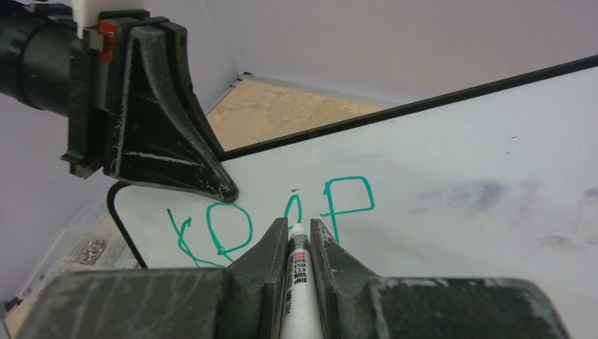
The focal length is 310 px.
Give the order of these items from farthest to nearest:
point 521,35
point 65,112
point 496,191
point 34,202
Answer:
point 34,202
point 521,35
point 496,191
point 65,112

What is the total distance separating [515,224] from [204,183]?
0.224m

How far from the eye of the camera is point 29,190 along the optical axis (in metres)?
0.582

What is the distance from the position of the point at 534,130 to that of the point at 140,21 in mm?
247

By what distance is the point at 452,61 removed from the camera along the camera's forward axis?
1.593 ft

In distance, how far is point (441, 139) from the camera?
20.5 centimetres

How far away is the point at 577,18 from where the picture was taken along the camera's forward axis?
14.00 inches

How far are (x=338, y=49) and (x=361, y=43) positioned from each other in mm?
59

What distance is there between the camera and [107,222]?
61.1cm

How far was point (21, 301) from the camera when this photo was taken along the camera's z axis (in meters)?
0.594

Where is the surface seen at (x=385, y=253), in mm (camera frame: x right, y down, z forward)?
(62, 62, 236)

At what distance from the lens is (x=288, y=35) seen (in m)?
0.660

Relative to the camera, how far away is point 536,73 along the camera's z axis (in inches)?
7.25

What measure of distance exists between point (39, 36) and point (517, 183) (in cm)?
30.8

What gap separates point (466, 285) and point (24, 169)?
2.491 feet

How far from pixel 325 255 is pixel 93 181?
0.739 meters

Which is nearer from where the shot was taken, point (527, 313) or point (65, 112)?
point (527, 313)

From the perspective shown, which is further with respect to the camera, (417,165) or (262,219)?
(262,219)

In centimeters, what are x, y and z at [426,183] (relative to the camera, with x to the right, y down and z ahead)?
(8.6, 0.7, 21.5)

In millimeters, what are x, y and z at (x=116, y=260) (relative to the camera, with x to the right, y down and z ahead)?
(-327, 151, 525)

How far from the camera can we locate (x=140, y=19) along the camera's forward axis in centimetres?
18.1

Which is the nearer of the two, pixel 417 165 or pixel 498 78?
pixel 417 165

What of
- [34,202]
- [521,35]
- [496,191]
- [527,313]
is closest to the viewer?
[527,313]
